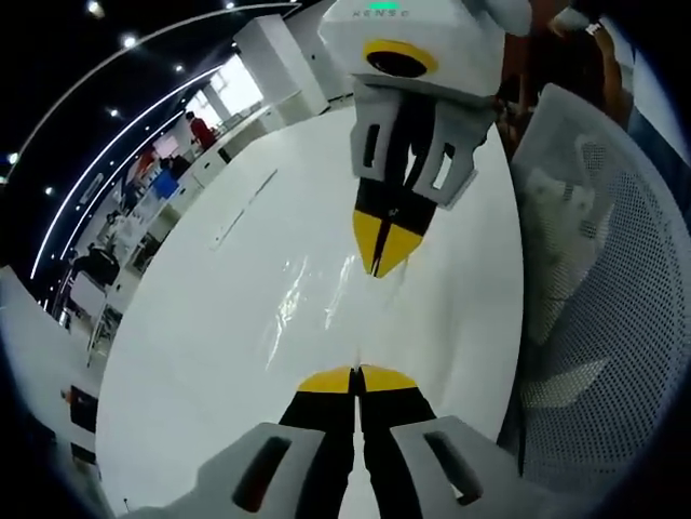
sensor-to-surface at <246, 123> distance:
233.4 centimeters
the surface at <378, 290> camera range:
26.5 centimeters
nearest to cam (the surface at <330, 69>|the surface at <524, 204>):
the surface at <524, 204>
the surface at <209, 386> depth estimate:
26.5 centimeters
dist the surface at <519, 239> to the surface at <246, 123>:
316.6 centimeters
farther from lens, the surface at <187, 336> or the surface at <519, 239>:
the surface at <187, 336>
